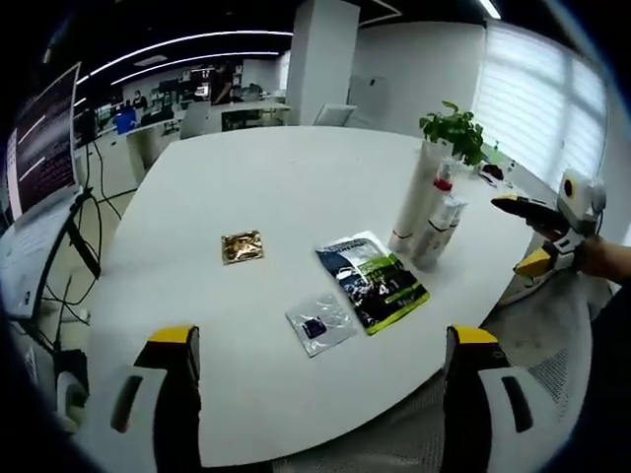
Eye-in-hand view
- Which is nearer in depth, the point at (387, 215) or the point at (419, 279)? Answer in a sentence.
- That's the point at (419, 279).
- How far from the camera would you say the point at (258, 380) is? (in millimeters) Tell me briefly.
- Close to 169 mm.
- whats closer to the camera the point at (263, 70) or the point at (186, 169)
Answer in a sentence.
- The point at (186, 169) is the nearer one.
